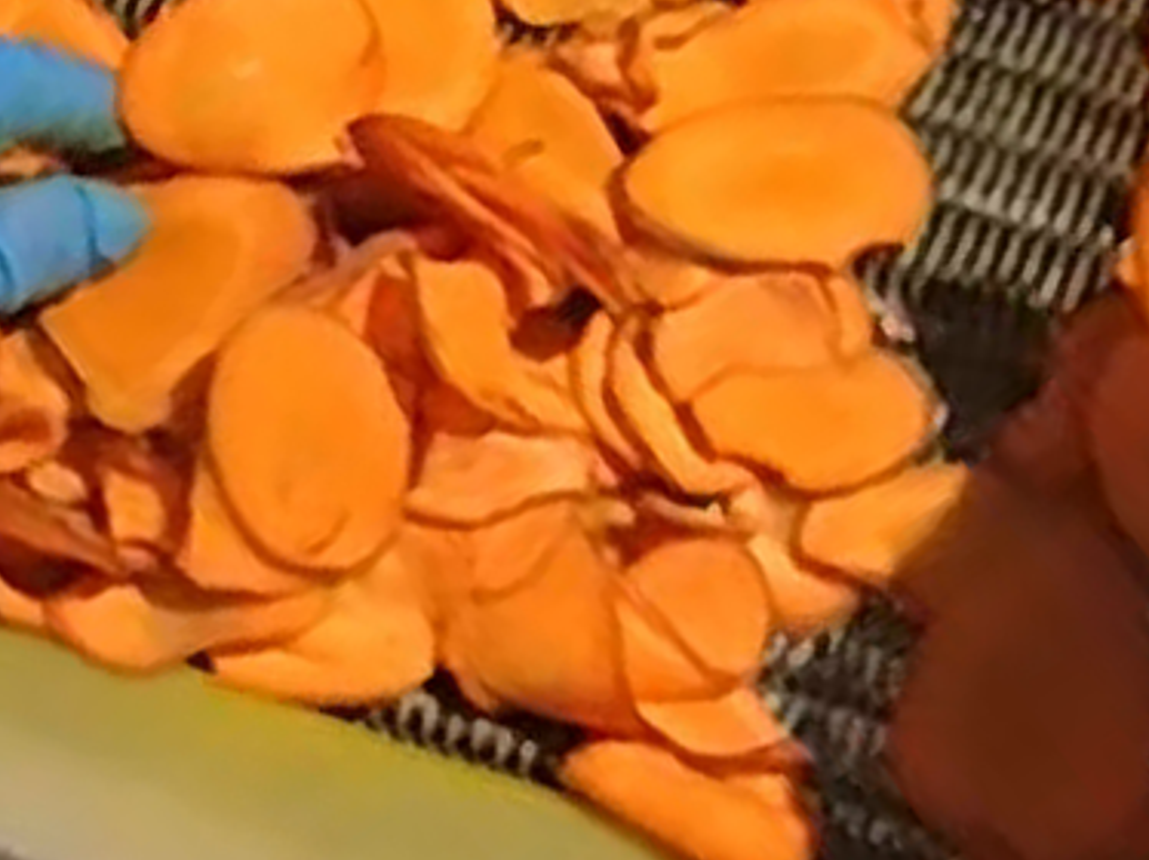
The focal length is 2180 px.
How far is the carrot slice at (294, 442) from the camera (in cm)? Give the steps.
Edge pixels: (309, 305), (309, 576)
Physical size ≈ 5.2 cm
Size in pixels = 576 - 305 = 271 px
Depth = focal length · physical size / size in pixels = 2180 · 5.2 / 271 = 41.8 cm
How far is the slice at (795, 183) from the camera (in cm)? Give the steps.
Edge pixels: (619, 190), (930, 187)
Physical size ≈ 6.8 cm
Size in pixels = √((930 - 619)² + (190 - 187)²) = 311 px
Depth = focal length · physical size / size in pixels = 2180 · 6.8 / 311 = 47.7 cm
